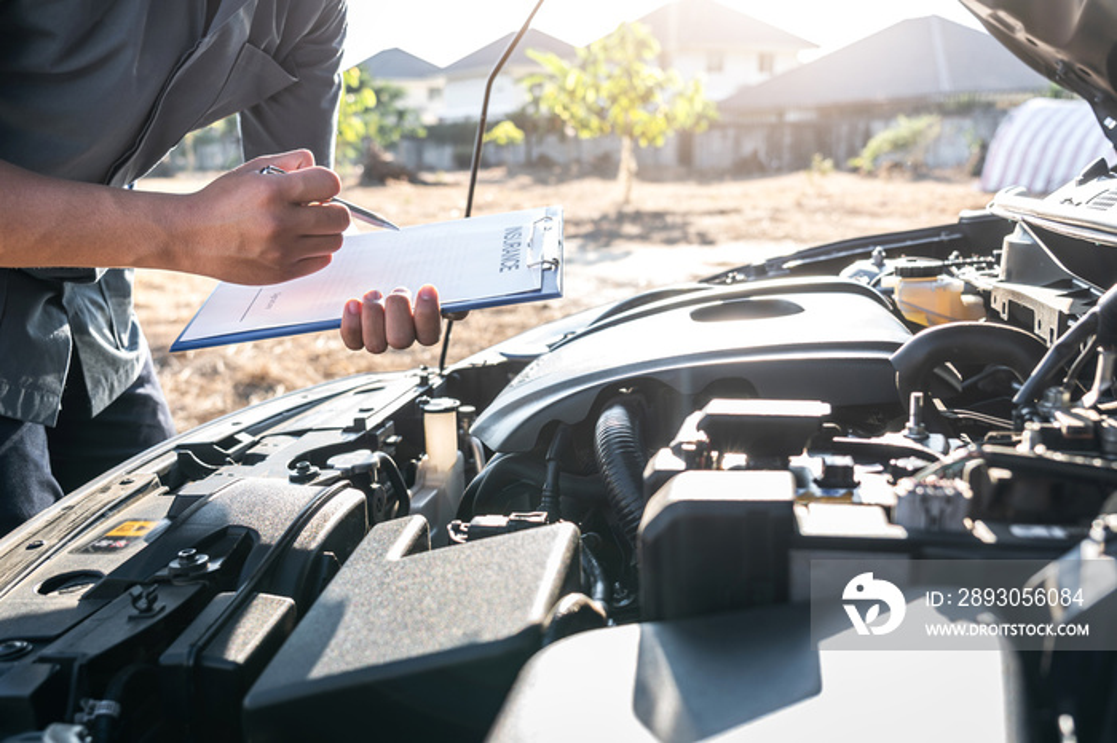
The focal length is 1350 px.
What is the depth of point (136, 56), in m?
1.079
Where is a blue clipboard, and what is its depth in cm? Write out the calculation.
Position in the image: (532, 259)
Opposite edges: (171, 345), (560, 249)
Apparent span = √((560 - 171)² + (345 - 249)²) = 401 px
Actual span ≈ 29.5 cm
Distance = focal length · actual span / apparent span = 1350 · 29.5 / 401 = 99.3 cm
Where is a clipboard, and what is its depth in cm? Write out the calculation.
Position in the image: (388, 267)
Opposite edges: (171, 346), (560, 241)
Apparent span = √((560 - 171)² + (346 - 241)²) = 403 px
Actual span ≈ 30.8 cm
Distance = focal length · actual span / apparent span = 1350 · 30.8 / 403 = 103.2 cm
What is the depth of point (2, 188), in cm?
94.5
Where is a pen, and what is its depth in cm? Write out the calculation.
Position in the image: (348, 204)
Opposite edges: (262, 168), (398, 228)
Apparent span = √((398 - 262)² + (228 - 168)²) = 149 px
Actual span ≈ 11.9 cm
Distance = focal length · actual span / apparent span = 1350 · 11.9 / 149 = 107.8 cm
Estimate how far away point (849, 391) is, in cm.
95.8
